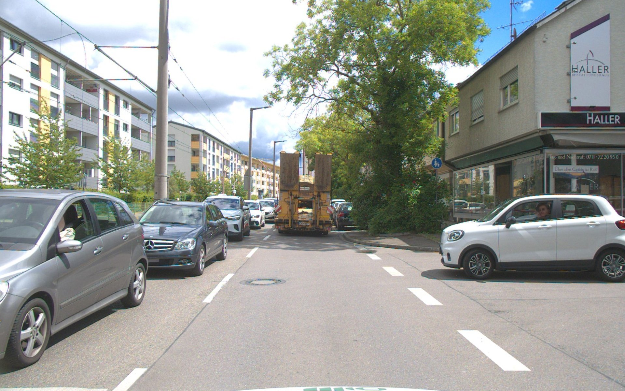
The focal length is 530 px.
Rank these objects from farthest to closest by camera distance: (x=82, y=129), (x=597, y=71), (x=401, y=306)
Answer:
(x=82, y=129) → (x=597, y=71) → (x=401, y=306)

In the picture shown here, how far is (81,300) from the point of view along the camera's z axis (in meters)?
5.73

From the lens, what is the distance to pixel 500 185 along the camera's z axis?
22.6 meters

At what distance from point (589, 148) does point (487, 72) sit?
6032 mm

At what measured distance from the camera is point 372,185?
887 inches

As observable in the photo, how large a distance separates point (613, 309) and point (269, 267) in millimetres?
7357

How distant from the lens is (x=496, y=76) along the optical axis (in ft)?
66.9

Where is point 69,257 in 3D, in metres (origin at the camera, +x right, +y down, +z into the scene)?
(-2.62, 0.66, 5.57)

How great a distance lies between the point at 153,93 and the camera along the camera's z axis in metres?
20.5

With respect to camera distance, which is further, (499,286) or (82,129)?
(82,129)

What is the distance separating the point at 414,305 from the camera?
781 cm

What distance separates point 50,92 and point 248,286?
4404cm

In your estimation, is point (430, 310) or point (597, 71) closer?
point (430, 310)

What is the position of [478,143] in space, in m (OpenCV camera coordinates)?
(6.89, -2.00, 22.49)

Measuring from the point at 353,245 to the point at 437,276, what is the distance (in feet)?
27.1

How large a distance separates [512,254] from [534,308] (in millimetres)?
2620

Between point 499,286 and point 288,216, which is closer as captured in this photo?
point 499,286

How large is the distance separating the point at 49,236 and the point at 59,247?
0.95m

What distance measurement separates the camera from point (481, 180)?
23.3 m

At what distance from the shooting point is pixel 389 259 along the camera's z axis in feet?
45.8

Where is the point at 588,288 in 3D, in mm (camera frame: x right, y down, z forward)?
(4638, 1571, 8991)

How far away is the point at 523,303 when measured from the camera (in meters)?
7.89

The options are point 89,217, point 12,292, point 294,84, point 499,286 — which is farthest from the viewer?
point 294,84
